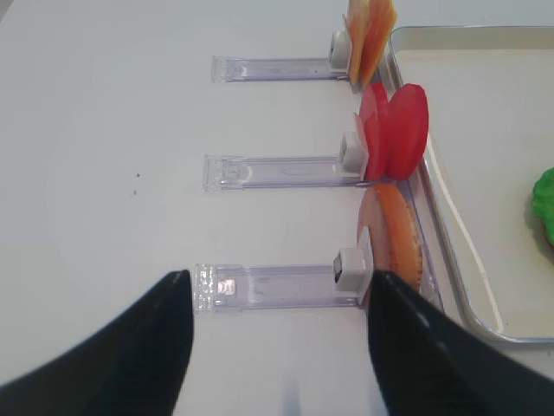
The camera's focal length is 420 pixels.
Which direction and how far sideways to align the fingertips with the domed bun at pixel 396,238?
Answer: Right 0.070 m.
What is the depth value of the domed bun at pixel 396,238?
Answer: Approximately 0.249 m.
